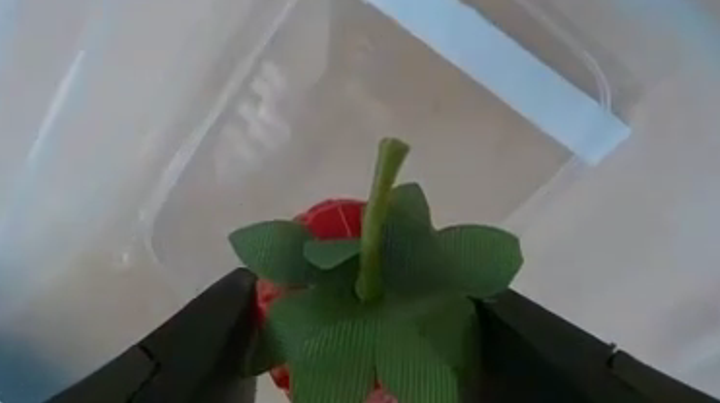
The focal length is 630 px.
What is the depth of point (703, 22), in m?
0.135
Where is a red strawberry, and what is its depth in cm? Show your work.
Location: (356, 318)
Endpoints: (255, 293), (499, 283)
Apparent span = sqrt((499 - 255)**2 + (293 - 283)**2) = 244 px
True span ~ 3.6 cm
Distance from the camera = focal length * true span / apparent span = 630 * 3.6 / 244 = 9.3 cm
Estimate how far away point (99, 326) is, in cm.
23.2
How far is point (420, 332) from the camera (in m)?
0.082
